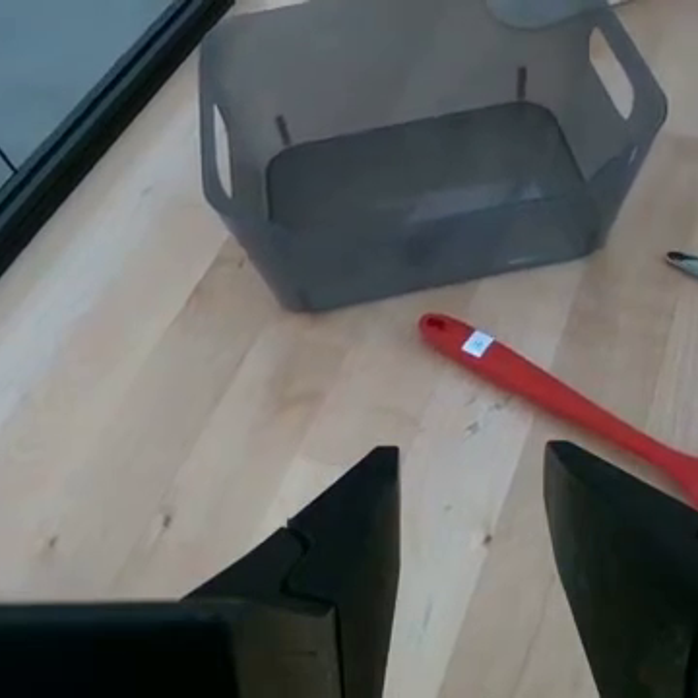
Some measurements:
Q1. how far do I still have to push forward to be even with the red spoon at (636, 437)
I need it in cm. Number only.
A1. 13.6

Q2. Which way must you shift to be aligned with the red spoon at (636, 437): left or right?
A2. right

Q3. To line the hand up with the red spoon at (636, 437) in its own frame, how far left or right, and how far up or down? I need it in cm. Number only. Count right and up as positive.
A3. 8.4, -6.5

